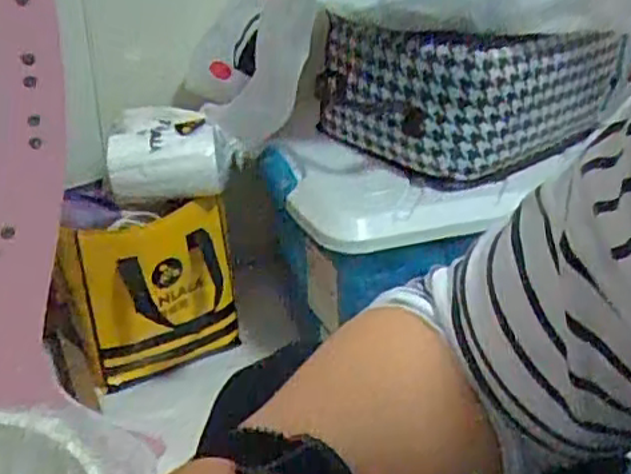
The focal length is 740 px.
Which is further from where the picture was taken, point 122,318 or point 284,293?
point 284,293

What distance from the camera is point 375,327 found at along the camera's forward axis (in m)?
0.344

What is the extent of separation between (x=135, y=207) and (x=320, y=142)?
27.3 cm

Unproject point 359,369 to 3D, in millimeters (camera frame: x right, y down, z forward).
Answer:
(20, 61, 340)

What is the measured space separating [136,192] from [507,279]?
771 mm

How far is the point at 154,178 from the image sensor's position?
0.993m

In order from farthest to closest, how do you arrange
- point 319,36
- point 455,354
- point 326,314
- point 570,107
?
point 326,314 > point 570,107 > point 319,36 > point 455,354

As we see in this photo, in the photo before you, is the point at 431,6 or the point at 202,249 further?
the point at 202,249

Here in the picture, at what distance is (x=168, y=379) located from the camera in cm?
108.3

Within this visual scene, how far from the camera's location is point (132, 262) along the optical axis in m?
0.957

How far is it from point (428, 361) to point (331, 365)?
0.146 ft

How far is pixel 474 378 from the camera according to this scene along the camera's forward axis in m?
0.338

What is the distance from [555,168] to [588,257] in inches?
31.30

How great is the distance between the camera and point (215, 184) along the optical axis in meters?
1.041

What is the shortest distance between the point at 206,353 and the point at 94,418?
227 mm

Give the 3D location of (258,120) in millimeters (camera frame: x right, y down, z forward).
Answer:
(-78, -157, 1014)

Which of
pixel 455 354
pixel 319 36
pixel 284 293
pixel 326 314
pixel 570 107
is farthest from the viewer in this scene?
pixel 284 293

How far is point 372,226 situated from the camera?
0.876 m

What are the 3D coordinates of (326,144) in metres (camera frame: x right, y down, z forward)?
(0.015, -0.128, 1.035)

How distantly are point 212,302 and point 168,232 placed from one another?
0.128 m

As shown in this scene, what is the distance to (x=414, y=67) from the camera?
2.817 feet

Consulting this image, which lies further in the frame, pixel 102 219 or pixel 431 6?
pixel 102 219

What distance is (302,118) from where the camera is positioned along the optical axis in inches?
38.75
